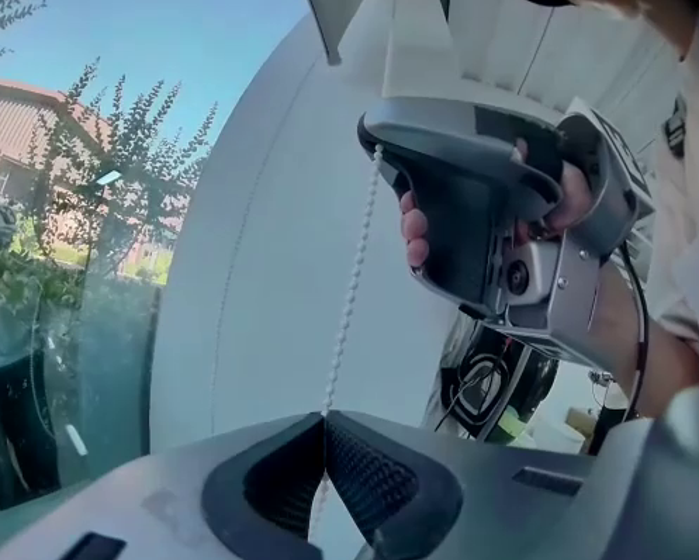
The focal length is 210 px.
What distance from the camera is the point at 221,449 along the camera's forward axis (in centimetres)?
5.0

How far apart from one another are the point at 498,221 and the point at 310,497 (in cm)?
17.6

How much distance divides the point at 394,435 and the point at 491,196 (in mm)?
131

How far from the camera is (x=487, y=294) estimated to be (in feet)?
0.383

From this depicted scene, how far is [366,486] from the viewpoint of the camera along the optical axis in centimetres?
6.1

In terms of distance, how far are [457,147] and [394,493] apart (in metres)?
0.144

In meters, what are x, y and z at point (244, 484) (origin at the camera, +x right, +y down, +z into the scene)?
(-0.028, 0.057, 0.038)

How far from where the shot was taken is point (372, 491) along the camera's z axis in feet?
0.193

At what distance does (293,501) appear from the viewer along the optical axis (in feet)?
0.188

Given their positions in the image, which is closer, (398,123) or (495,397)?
(398,123)

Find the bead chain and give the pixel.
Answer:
(350, 289)

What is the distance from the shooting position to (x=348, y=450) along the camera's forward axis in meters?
0.071

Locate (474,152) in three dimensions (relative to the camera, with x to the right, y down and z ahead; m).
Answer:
(0.060, -0.061, 0.090)

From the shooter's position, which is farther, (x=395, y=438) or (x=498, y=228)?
(x=498, y=228)

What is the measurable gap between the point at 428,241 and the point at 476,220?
3.1 centimetres

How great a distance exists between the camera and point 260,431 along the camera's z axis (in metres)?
0.067

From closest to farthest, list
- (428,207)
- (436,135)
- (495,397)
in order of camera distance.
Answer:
1. (436,135)
2. (428,207)
3. (495,397)

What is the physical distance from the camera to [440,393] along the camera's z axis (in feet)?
1.812
